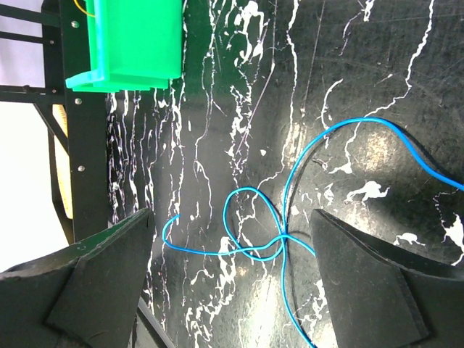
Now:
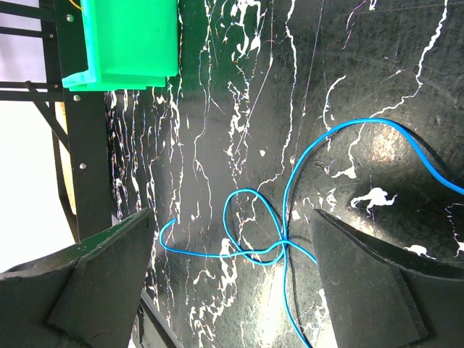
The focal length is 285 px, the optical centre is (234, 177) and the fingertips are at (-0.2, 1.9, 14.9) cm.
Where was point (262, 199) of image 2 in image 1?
[262, 196]
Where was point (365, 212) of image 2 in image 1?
[360, 205]
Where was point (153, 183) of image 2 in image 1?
[152, 185]
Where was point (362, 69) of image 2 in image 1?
[357, 74]
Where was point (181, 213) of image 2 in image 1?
[180, 214]
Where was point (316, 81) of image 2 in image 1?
[315, 85]
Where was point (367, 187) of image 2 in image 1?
[362, 181]
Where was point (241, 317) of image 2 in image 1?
[239, 315]
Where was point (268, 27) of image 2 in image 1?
[270, 35]
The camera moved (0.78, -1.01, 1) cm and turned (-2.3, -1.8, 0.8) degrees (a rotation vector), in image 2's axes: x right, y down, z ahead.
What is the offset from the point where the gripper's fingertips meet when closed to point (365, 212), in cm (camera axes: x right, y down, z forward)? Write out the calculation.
Match in image 1: (360, 205)
Lens distortion: small
With the camera's turn undone = (360, 205) rotated by (2.3, 1.8, -0.8) degrees = (371, 192)
Disparity in y = 192 - 212 = -20 px
Pixels from centre = 192 - 177 = 15 px
Depth = (focal length * move down - pixels from centre * move ahead) / disparity = (285 * (-1.01) - 15 * 1) / (-20) = (-287.85 - 15) / (-20) = -302.85 / (-20) = 15.1 cm
Right of the camera = (x - centre x) * depth / focal length = (365 - 234) * 15.1 / 285 = 6.9 cm
Down from the camera = (y - centre y) * depth / focal length = (212 - 177) * 15.1 / 285 = 1.9 cm
From the fingertips = (right, down, depth) - fingertips = (6.9, 1.9, 15.1) - (-0.2, 1.9, 14.9) = (7.1, 0.0, 0.2) cm
Between the fingers? no
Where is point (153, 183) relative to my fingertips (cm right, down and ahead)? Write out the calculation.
Match in image 1: (152, 185)
Lens distortion: small
With the camera's turn undone = (152, 185) rotated by (2.3, 1.8, -0.8) degrees = (162, 175)
Disparity in x = 162 - 153 = 9 px, too small to triangulate
Estimated depth ~ 36.0 cm
Right of the camera = (x - centre x) * depth / focal length = (153 - 234) * 36.0 / 285 = -10.2 cm
Down from the camera = (y - centre y) * depth / focal length = (183 - 177) * 36.0 / 285 = 0.8 cm
From the fingertips = (right, down, depth) - fingertips = (-10.2, 0.8, 36.0) - (-0.2, 1.9, 14.9) = (-10.0, -1.1, 21.1) cm
Between the fingers? no
